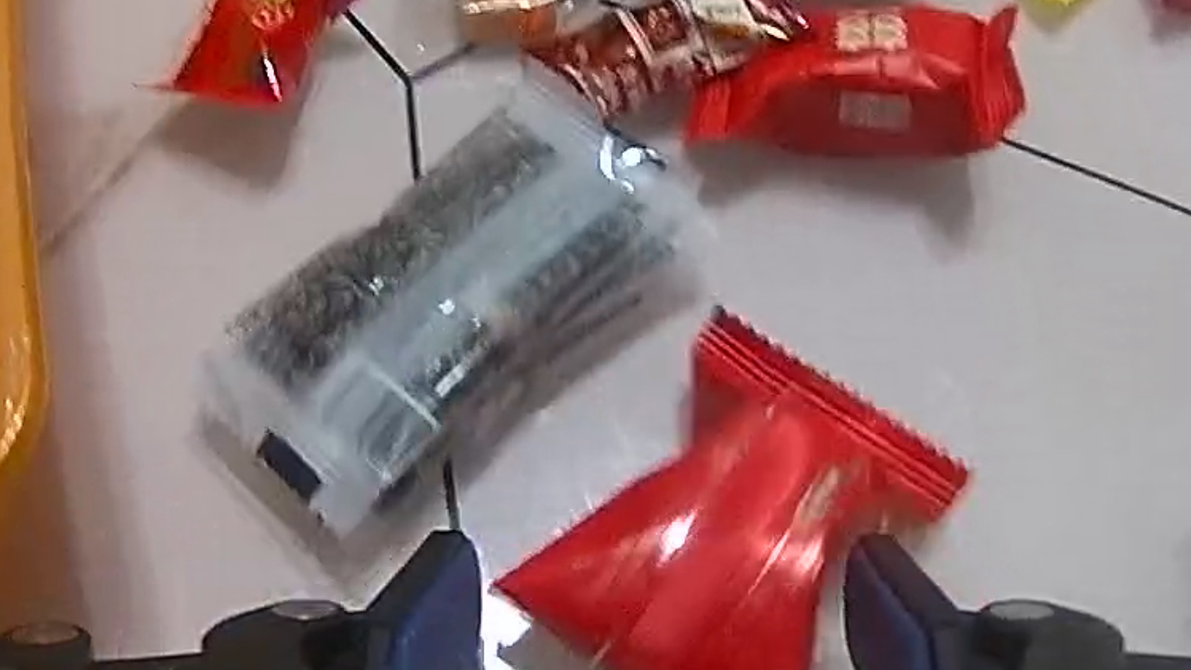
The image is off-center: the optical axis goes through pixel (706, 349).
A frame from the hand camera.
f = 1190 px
in camera coordinates (x forward, y right, z down), what is the position of the red candy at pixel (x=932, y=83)? use centimeters.
=> (21.9, 5.0, -3.5)
What are the camera-frame x, y, z coordinates of the red sweet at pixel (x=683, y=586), in centimeters? The axes are x forward, y right, z down.
=> (15.7, 0.2, 4.3)
